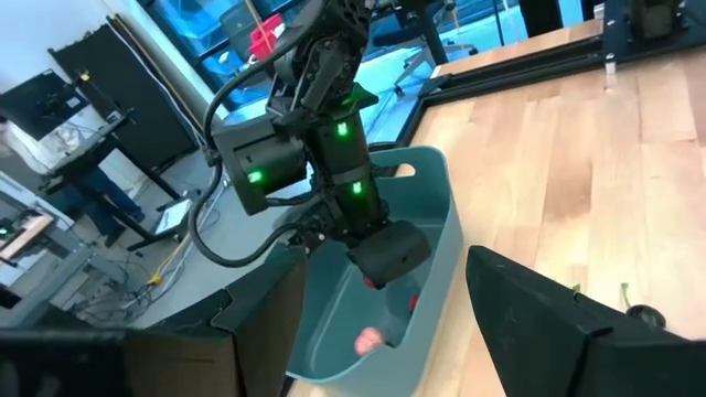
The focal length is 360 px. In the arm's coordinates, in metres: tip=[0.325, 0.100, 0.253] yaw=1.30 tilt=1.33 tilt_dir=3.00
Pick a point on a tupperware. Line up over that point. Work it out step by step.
Tupperware: at (430, 222)
Where the gripper would land: below the picture
Offset right in the picture ≈ -0.025 m
Offset up in the picture ≈ 0.302 m
Picture right, in the arm's axes = (cos(yaw), sin(yaw)) = (cos(1.30), sin(1.30)) = (0.267, 0.964)
Picture up, in the arm's axes = (-sin(yaw), cos(yaw)) = (-0.964, 0.267)
Move = offset right × picture right + offset up × picture up = -0.025 × (0.267, 0.964) + 0.302 × (-0.964, 0.267) = (-0.298, 0.057) m
Goal = tip + move = (0.325, 0.100) + (-0.298, 0.057) = (0.027, 0.157) m
Length of the move = √((-0.298)² + 0.057²) = 0.303 m
Lined up before the move (within 0.02 m)? 0.303 ≥ 0.02, so no
